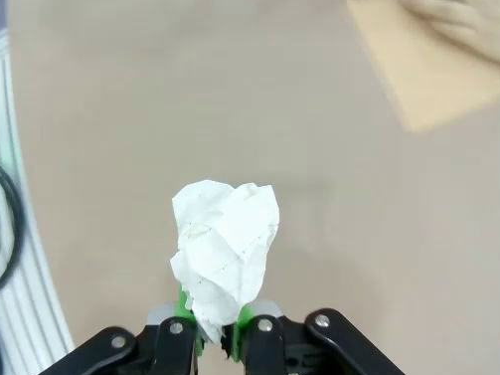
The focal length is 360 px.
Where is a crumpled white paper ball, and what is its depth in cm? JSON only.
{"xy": [224, 248], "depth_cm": 10.8}
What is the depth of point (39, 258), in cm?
45.4
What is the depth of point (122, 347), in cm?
9.0
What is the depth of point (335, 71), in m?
0.28
